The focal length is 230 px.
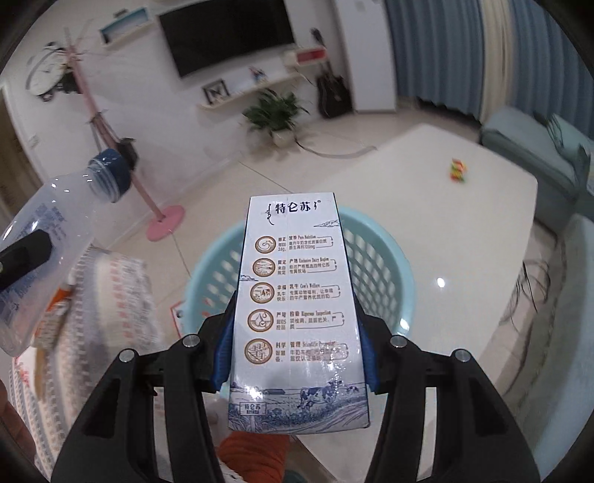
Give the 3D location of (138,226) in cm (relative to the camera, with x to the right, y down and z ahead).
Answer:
(-135.8, -14.1, 161.2)

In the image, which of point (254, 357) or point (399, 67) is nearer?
point (254, 357)

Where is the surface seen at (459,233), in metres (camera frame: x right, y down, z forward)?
(0.436, -0.025, 0.502)

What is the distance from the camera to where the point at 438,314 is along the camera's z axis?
1.290ft

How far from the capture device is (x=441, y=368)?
0.207 feet

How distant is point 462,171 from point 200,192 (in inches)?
69.03

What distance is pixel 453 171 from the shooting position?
2.071 feet

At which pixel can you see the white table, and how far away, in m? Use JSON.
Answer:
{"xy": [464, 230], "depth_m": 0.503}

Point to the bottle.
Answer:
(52, 238)

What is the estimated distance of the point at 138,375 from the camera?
2.10 inches

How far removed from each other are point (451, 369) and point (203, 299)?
0.926 ft

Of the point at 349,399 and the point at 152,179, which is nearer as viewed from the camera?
the point at 349,399

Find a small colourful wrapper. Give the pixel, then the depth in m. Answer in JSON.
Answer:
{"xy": [459, 170], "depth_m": 0.615}

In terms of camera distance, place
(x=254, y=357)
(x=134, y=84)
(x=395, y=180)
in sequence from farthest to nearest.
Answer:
(x=134, y=84) → (x=395, y=180) → (x=254, y=357)

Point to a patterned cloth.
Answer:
(97, 308)

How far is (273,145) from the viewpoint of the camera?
1.954 meters

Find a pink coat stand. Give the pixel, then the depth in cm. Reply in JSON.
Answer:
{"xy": [165, 223], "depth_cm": 152.1}

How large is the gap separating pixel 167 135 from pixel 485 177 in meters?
1.954

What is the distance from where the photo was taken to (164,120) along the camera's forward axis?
1320mm

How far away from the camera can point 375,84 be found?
176.9 centimetres

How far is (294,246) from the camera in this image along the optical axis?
11.6cm

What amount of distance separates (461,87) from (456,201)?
1869mm
